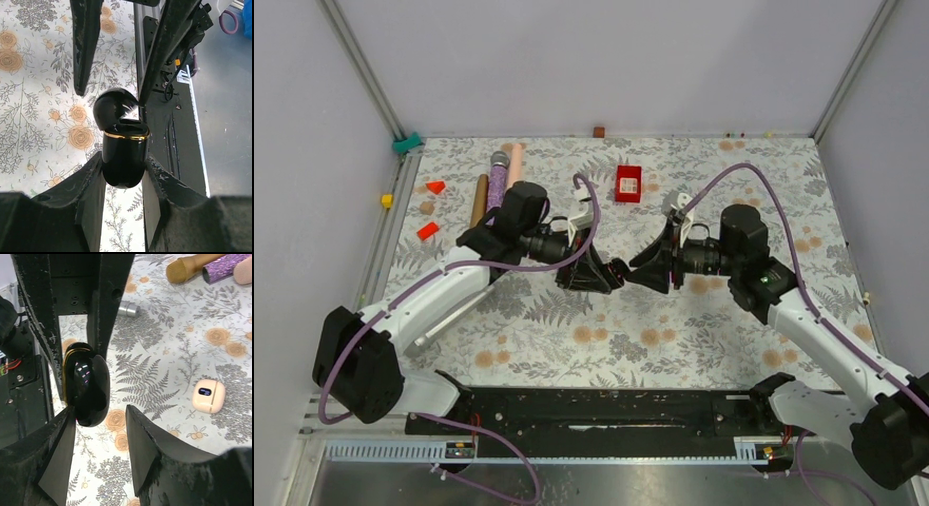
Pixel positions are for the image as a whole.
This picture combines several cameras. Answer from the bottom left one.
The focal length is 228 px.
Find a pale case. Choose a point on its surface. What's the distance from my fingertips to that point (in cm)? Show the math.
Where the fingertips would meet: at (100, 410), depth ≈ 14.9 cm
Pale case: at (209, 396), depth ≈ 34.1 cm
Forward = object depth - fingertip depth = 34.1 - 14.9 = 19.2 cm
Right of the fingertips ≈ 16.2 cm
Down from the fingertips ≈ 0.3 cm
Total distance = √(forward² + right² + down²) = √(19.2² + 16.2² + 0.3²) = 25.1 cm
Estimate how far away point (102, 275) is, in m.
0.139
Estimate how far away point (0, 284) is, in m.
0.726
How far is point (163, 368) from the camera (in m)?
0.415
